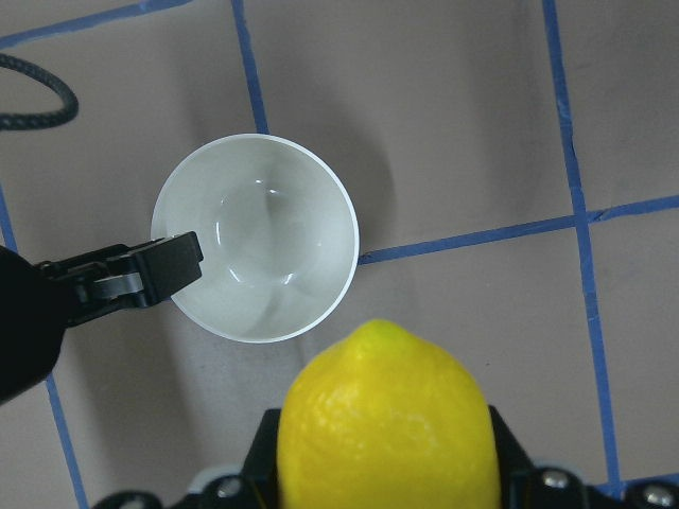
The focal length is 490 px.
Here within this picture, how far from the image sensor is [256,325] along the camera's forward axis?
0.378 m

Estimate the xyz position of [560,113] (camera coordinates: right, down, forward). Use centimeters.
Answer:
(17.3, -11.0, 39.4)

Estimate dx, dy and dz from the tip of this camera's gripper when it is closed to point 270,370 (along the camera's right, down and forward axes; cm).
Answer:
(-7.8, 4.6, 27.7)

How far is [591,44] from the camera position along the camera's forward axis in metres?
0.386

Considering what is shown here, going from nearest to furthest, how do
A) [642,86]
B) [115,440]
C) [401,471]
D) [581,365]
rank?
[401,471] → [642,86] → [581,365] → [115,440]

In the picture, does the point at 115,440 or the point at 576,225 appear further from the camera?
the point at 115,440

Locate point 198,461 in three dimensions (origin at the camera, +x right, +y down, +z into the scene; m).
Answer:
(-0.135, 0.194, 0.450)

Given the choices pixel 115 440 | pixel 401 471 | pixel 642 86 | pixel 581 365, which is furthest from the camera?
pixel 115 440

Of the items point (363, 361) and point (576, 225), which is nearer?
point (363, 361)

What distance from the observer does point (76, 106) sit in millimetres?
414

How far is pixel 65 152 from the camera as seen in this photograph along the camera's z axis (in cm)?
42.0

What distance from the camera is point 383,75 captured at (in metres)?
0.398

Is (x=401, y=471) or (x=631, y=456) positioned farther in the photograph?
(x=631, y=456)

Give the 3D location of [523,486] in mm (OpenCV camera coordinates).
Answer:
(41, 55, 114)

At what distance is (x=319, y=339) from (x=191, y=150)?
197 mm

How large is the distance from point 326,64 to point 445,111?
0.342 feet

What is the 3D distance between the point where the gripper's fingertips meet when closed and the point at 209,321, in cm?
23.4

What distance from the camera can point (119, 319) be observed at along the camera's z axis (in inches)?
17.20

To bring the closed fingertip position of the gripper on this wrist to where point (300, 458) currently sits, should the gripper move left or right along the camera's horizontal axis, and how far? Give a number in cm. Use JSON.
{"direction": "left", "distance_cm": 2.2}

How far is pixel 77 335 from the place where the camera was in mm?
441

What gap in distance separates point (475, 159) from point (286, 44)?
181 millimetres

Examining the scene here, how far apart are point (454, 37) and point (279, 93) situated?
148mm

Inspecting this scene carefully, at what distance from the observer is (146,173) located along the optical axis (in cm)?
41.9

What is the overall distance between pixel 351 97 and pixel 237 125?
9.8 centimetres

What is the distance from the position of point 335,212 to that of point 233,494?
280mm

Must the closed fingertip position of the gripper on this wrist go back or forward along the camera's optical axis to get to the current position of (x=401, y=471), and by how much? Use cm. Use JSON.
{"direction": "back", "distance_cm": 4.2}

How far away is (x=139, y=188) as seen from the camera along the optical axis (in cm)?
42.1
